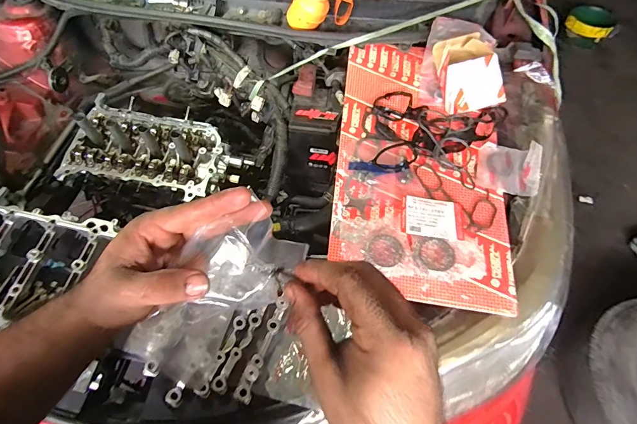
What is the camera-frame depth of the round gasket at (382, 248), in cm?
58.9
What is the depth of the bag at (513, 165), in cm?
64.1
